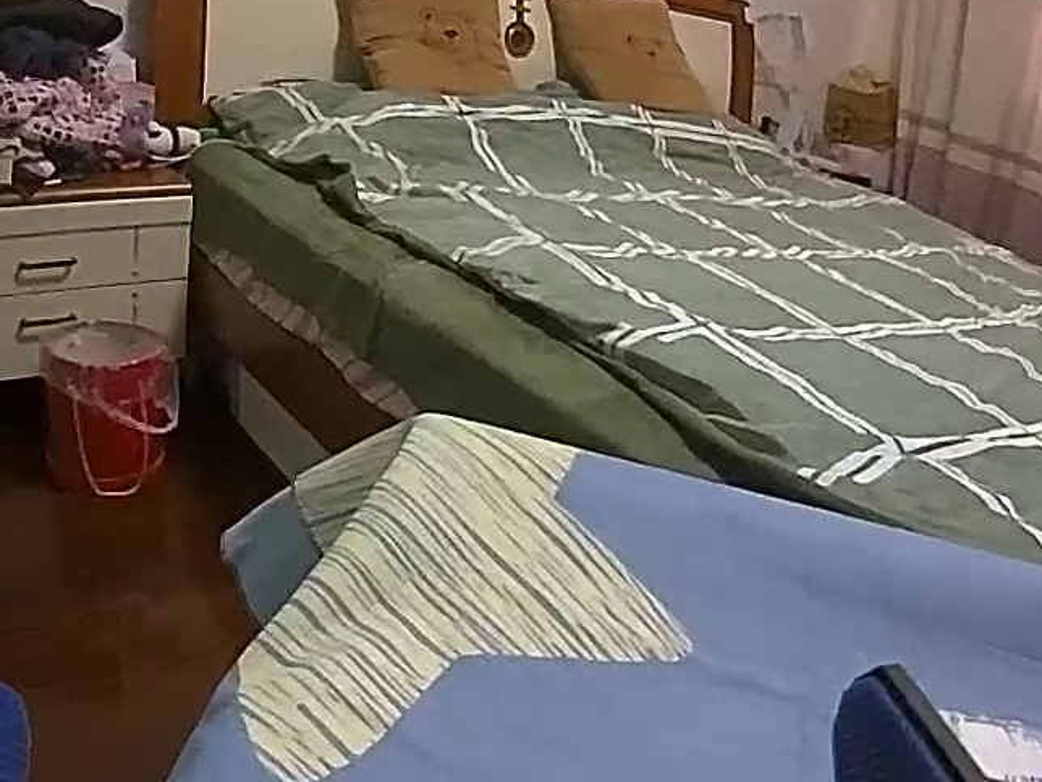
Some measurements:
In a 1x2 grid whose cells are indexed by decreasing x, which cell contains the red bucket at <107, 378>, column 0 or column 1? Return JSON.
Answer: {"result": "column 1"}
Nudging the red bucket at <107, 378> so it sits nearer the image's vertical centre line means moving it which way, left or right? Return JSON.
Answer: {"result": "right"}
